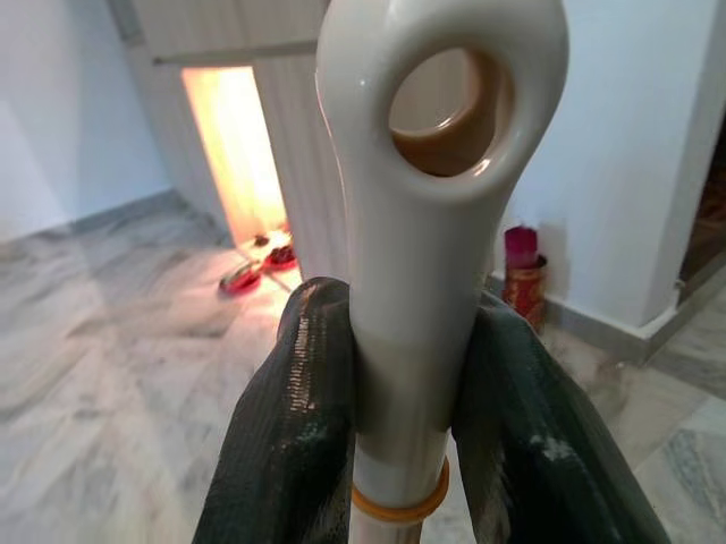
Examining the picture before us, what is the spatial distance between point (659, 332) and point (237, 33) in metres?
1.178

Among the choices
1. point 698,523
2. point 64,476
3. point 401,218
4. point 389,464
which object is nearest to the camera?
point 401,218

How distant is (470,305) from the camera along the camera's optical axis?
70mm

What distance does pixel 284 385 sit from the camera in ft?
0.204

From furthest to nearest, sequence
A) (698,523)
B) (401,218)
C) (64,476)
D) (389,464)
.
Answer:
(64,476), (698,523), (389,464), (401,218)

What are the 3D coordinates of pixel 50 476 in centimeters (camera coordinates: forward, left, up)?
(98.5, 68.0, -44.3)

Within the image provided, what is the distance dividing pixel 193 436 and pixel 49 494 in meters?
0.292

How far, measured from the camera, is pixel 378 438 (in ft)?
0.277

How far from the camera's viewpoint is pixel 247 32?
102.8cm

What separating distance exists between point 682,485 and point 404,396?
0.985 meters

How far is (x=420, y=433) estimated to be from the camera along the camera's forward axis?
0.274 ft

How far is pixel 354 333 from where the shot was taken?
0.075m

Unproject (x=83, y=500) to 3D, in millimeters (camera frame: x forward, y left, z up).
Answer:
(925, 573, -464)

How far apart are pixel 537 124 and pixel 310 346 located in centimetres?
4.3

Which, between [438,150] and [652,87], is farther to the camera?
[652,87]

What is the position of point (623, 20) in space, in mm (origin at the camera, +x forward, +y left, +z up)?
(818, -451, 441)

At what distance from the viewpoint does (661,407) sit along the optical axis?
93.3 centimetres

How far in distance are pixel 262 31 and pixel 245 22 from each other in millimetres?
82

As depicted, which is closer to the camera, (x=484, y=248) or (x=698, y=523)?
(x=484, y=248)

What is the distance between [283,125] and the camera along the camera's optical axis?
1.059m

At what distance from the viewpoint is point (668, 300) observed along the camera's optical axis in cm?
103.3

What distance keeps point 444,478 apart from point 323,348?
5.4cm
